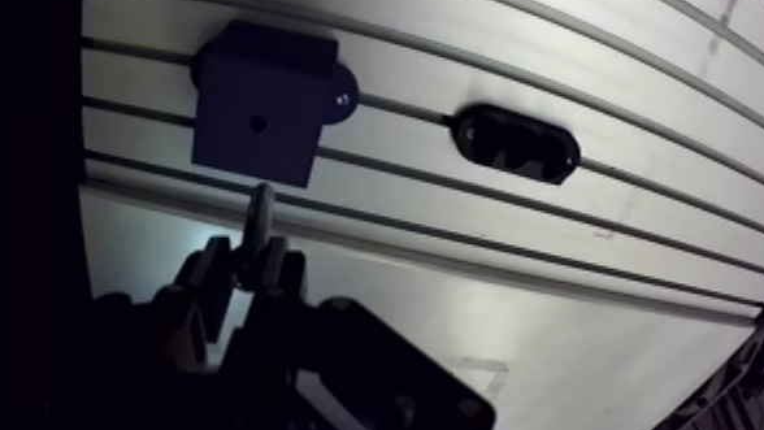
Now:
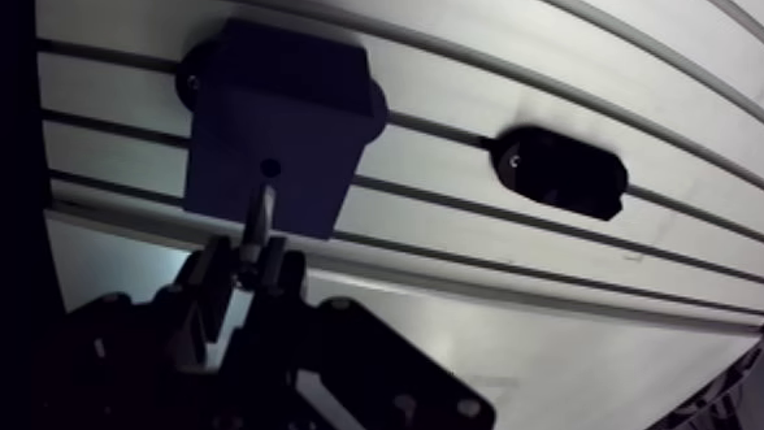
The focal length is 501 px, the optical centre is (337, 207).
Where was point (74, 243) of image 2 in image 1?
[103, 215]
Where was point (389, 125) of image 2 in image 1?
[360, 105]
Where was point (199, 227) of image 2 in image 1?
[212, 203]
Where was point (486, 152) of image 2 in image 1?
[447, 128]
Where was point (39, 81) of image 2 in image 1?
[81, 72]
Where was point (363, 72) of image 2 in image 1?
[331, 56]
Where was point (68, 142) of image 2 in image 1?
[102, 125]
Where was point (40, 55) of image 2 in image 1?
[83, 51]
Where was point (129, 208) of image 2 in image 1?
[151, 184]
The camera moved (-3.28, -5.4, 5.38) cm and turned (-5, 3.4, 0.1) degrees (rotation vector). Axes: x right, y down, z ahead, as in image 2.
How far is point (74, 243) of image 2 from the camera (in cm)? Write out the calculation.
In image 1: (103, 215)
Lens distortion: too large to triangulate
Estimated depth ≈ 33.6 cm
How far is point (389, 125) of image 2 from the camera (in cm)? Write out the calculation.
In image 1: (360, 105)
Lens distortion: small
Without the rotation = (360, 105) rotated by (5, -3.4, -0.1) degrees = (330, 59)
Disparity in y = 59 − 125 = -66 px
Pixels from centre = 59 − 207 = -148 px
Depth = (focal length × move down − pixels from centre × move ahead) ÷ disparity = (501 × (-5.4) − (-148) × 5.38) ÷ (-66) = (-2705.4 − (-796.24)) ÷ (-66) = -1909.16 ÷ (-66) = 28.9 cm
